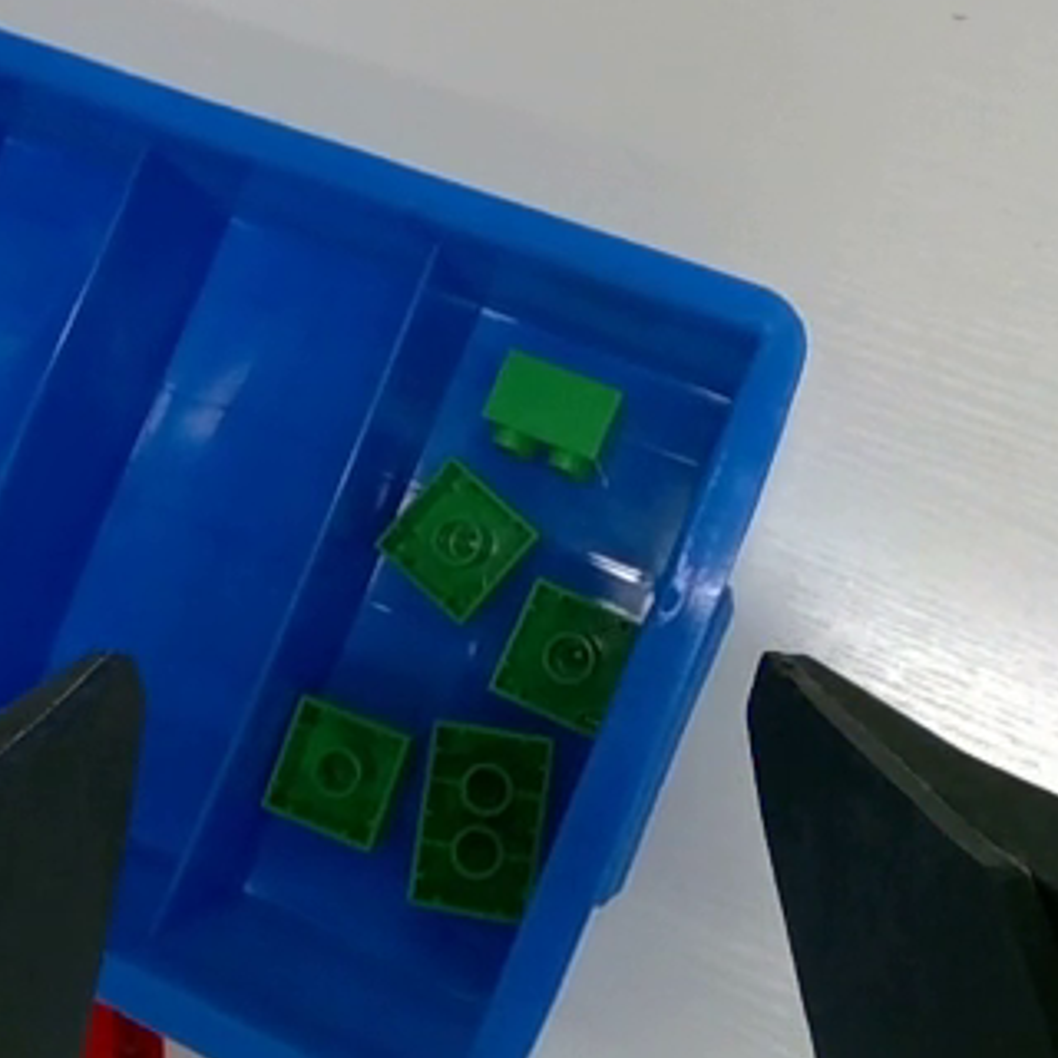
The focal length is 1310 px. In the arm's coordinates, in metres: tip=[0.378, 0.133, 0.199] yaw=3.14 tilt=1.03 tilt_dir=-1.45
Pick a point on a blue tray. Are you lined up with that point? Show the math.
Blue tray: pixel (57, 358)
Spot straight below the gripper: (603, 693)
Error right in the picture ≈ -0.132 m
Error up in the picture ≈ 0.085 m
Picture right, in the arm's axes = (cos(yaw), sin(yaw)) = (cos(3.14), sin(3.14)) = (-1.000, 0.002)
Picture up, in the arm's axes = (-sin(yaw), cos(yaw)) = (-0.002, -1.000)
Move = error right × picture right + error up × picture up = -0.132 × (-1.000, 0.002) + 0.085 × (-0.002, -1.000) = (0.132, -0.085) m
Target = tip + move = (0.378, 0.133) + (0.132, -0.085) = (0.510, 0.048) m
Length of the move = √(0.132² + (-0.085)²) = 0.157 m
Lined up (within 0.02 m)? 0.157 ≥ 0.02, so no
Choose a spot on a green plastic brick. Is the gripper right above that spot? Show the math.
Green plastic brick: pixel (454, 540)
Spot straight below the gripper: (603, 693)
Error right in the picture ≈ -0.038 m
Error up in the picture ≈ 0.040 m
Picture right, in the arm's axes = (cos(yaw), sin(yaw)) = (cos(3.14), sin(3.14)) = (-1.000, 0.002)
Picture up, in the arm's axes = (-sin(yaw), cos(yaw)) = (-0.002, -1.000)
Move = error right × picture right + error up × picture up = -0.038 × (-1.000, 0.002) + 0.040 × (-0.002, -1.000) = (0.038, -0.040) m
Target = tip + move = (0.378, 0.133) + (0.038, -0.040) = (0.416, 0.093) m
Length of the move = √(0.038² + (-0.040)²) = 0.055 m
Lined up (within 0.02 m)? 0.055 ≥ 0.02, so no
